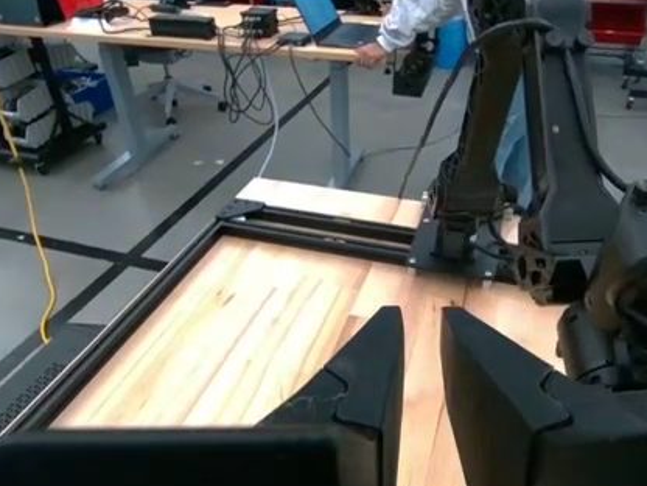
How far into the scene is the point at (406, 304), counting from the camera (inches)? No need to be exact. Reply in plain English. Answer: The depth of the point at (406, 304) is 26 inches.
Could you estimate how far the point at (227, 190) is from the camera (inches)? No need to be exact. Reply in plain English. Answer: The point at (227, 190) has a depth from the camera of 111 inches.
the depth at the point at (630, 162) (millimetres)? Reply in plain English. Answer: In this image, the depth of the point at (630, 162) is roughly 2885 millimetres.
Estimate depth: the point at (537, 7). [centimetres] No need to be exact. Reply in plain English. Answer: The distance from the camera to the point at (537, 7) is 36 centimetres.
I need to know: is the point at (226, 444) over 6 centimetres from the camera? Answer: no
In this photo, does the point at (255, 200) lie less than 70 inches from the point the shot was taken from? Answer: yes
